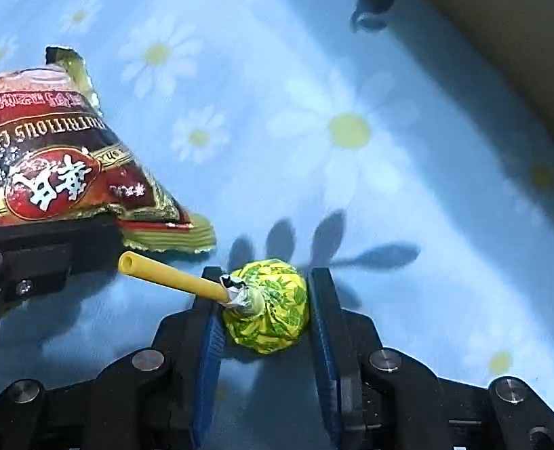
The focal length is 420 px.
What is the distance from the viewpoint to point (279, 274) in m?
0.115

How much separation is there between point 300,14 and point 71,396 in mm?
159

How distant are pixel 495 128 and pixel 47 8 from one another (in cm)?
22.9

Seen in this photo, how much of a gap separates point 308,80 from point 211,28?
0.167ft

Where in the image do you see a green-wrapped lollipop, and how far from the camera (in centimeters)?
(268, 305), 11.0 centimeters

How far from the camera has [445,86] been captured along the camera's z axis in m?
0.143

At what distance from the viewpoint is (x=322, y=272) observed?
12.1 cm

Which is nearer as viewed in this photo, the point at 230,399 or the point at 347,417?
the point at 347,417

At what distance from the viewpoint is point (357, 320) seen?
0.101 m

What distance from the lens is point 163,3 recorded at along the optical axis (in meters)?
0.171

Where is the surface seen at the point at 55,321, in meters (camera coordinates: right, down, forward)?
(-0.087, 0.041, 0.147)

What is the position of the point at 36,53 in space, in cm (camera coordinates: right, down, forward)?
(-12.5, -8.5, 17.7)

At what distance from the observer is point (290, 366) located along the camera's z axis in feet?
0.436

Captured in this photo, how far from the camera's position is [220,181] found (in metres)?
0.149

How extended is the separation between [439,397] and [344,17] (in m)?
0.145

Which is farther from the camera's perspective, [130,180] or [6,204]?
[130,180]

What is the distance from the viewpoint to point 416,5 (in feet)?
0.497

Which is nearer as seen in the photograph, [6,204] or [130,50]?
[6,204]
